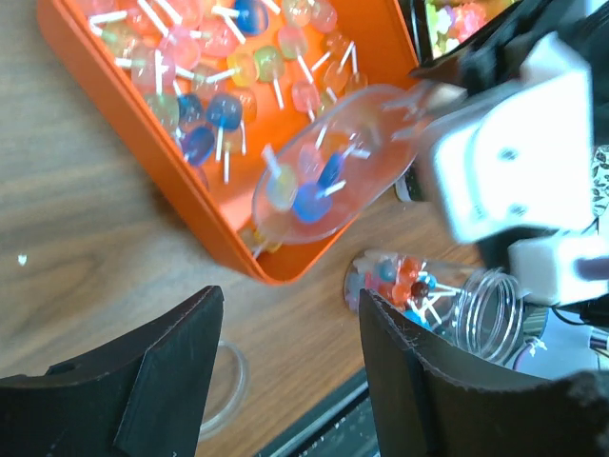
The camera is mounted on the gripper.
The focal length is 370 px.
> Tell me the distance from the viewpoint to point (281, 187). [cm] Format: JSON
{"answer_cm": 19.1}
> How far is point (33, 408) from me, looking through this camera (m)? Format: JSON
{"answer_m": 0.046}
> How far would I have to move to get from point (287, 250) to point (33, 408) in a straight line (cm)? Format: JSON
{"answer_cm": 19.5}
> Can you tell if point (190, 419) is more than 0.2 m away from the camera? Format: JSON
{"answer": false}
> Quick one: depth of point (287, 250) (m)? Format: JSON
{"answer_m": 0.240}
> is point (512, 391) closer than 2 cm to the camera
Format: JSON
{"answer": false}
